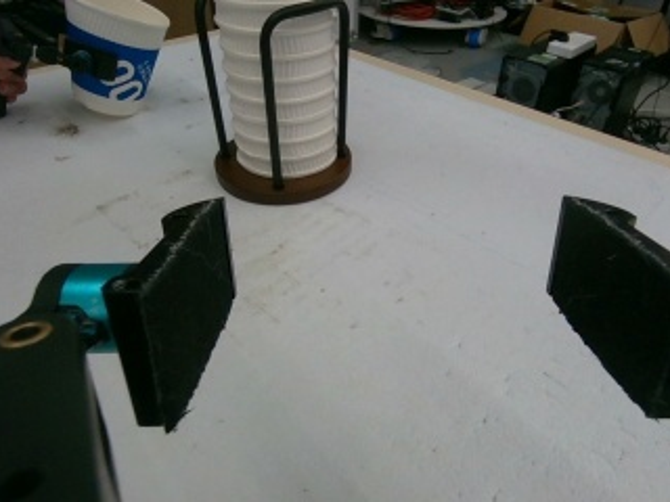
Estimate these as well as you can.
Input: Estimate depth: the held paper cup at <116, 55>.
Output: 39.2cm.
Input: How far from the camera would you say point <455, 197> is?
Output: 33.5cm.
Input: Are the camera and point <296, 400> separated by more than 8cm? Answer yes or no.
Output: Yes.
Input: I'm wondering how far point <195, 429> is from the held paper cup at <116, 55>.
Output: 33.5cm.
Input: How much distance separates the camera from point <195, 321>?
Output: 8.9cm.
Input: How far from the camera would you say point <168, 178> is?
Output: 35.7cm.
